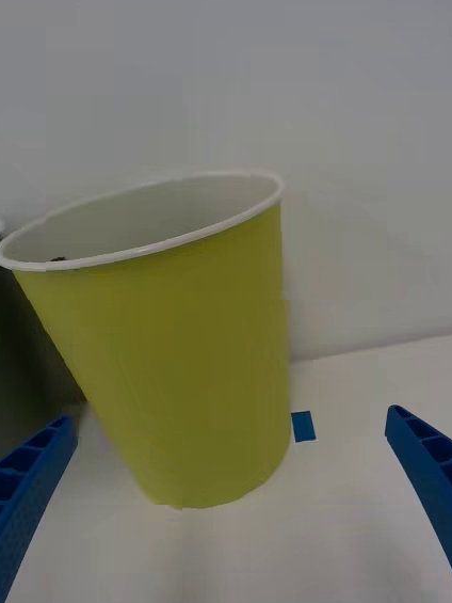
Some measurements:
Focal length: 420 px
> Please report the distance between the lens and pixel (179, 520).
The camera is 0.334 m from pixel (179, 520).
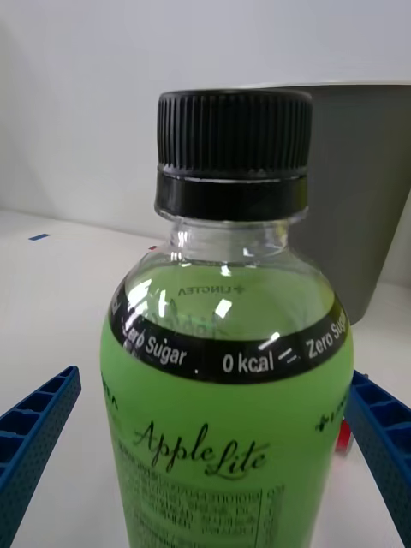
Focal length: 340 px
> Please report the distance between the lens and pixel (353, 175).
The camera is 0.272 m from pixel (353, 175).
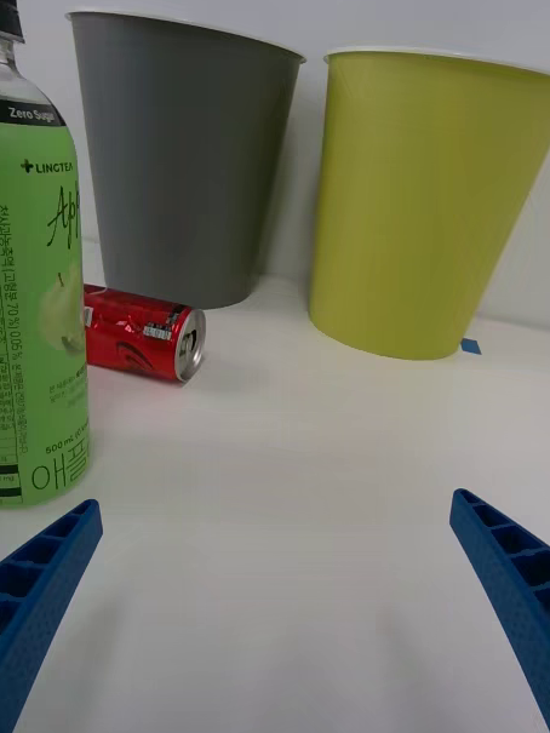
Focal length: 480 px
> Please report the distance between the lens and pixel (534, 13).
The camera is 0.435 m from pixel (534, 13).
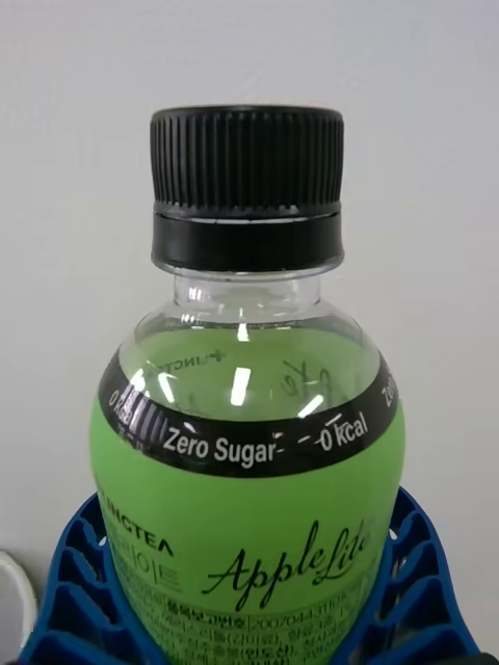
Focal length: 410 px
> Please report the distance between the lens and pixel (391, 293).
The camera is 0.190 m from pixel (391, 293).
